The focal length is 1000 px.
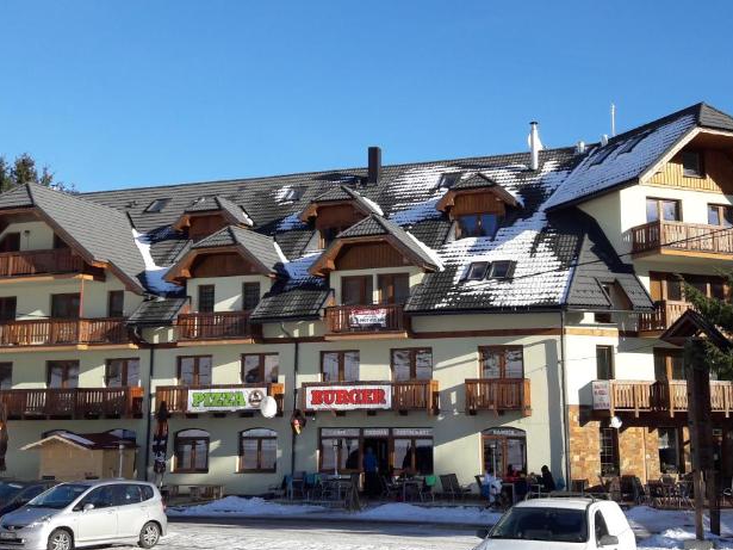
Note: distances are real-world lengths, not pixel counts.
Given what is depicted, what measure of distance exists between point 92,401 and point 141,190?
14552mm

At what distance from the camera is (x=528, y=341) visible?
110 feet

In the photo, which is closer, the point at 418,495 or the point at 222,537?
the point at 222,537

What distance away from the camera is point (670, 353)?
114 ft

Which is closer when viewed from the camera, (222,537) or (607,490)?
(222,537)

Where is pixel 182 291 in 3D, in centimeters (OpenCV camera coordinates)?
(-722, 65, 3947)

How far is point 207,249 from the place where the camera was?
3789 cm

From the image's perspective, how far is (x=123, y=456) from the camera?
124ft

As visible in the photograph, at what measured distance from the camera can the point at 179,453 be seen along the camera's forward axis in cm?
3845

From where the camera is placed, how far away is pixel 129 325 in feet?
127

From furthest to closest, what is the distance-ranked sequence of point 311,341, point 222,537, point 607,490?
point 311,341
point 607,490
point 222,537

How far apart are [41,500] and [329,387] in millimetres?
14381

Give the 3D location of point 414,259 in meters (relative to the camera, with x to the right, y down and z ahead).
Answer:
(1.68, -0.55, 34.84)

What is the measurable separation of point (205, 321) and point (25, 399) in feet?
25.4

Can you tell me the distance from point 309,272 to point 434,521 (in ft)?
38.2

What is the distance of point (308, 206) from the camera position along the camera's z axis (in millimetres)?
41412

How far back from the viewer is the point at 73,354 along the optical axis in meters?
40.6

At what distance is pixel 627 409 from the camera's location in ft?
105

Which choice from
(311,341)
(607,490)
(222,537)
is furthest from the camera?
(311,341)

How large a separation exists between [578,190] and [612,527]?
74.0 feet

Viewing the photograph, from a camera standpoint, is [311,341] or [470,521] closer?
[470,521]

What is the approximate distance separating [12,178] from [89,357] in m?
20.6

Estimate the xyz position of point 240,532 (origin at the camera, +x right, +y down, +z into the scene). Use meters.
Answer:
(-3.23, 6.59, 25.79)
